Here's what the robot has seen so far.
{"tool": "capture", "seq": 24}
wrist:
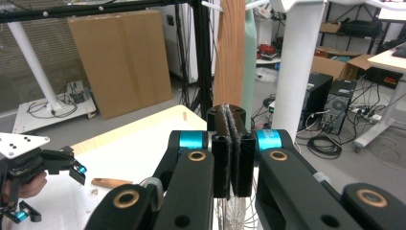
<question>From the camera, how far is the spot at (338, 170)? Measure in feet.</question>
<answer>I'd say 4.4 feet.</answer>
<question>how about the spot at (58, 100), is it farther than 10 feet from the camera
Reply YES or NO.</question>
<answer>NO</answer>
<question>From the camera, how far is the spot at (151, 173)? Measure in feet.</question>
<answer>1.8 feet from the camera.</answer>
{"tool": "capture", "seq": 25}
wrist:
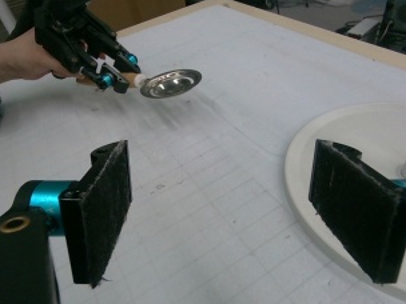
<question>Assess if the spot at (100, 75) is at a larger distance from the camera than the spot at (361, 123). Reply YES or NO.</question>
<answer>YES</answer>
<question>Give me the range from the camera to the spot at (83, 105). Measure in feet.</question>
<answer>Approximately 1.4 feet.</answer>
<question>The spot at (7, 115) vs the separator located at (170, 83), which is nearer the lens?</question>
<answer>That's the separator located at (170, 83).</answer>
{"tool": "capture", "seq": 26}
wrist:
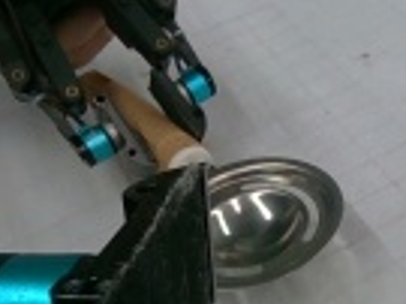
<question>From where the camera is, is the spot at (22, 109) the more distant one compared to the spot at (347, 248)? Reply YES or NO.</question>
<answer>YES</answer>
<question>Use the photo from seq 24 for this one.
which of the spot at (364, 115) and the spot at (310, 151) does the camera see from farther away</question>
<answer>The spot at (364, 115) is deeper.</answer>
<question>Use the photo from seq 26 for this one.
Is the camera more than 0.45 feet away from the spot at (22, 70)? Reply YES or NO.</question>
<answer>YES</answer>
